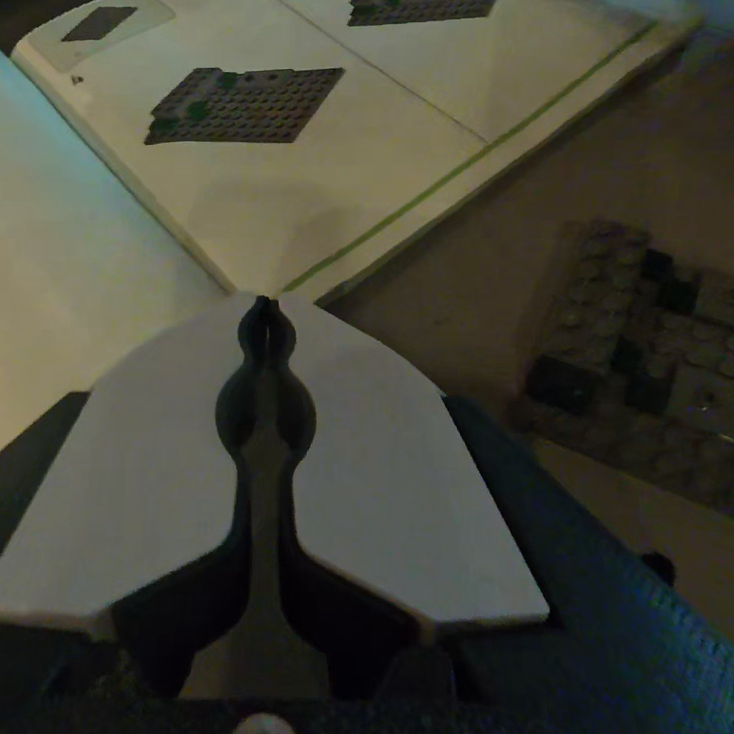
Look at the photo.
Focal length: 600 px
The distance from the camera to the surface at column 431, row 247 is 192 millimetres.
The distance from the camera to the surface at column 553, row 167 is 206 millimetres.
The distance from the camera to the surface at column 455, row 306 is 183 millimetres.
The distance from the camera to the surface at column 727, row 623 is 152 millimetres.
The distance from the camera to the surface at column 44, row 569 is 64 millimetres.
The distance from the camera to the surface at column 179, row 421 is 86 millimetres.
